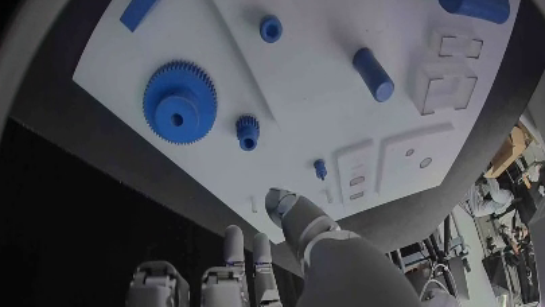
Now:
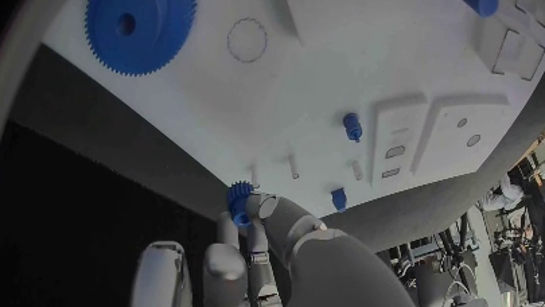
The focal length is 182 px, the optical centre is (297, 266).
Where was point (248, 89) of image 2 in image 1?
[249, 152]
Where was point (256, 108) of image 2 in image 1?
[254, 162]
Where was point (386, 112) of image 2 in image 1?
[343, 156]
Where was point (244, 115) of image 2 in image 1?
[246, 166]
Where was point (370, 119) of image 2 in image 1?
[333, 161]
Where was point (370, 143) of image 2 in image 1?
[337, 177]
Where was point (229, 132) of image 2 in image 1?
[236, 177]
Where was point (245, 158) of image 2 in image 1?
[247, 192]
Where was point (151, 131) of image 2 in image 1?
[183, 174]
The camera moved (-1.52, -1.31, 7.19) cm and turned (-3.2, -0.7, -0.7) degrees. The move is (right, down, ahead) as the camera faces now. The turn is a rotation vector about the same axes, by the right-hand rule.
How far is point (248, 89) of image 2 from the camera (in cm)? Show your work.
In image 1: (249, 152)
Lens distortion: too large to triangulate
Depth by eye ≈ 9.4 cm
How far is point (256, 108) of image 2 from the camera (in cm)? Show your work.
In image 1: (254, 162)
Lens distortion: too large to triangulate
Depth by eye ≈ 10.8 cm
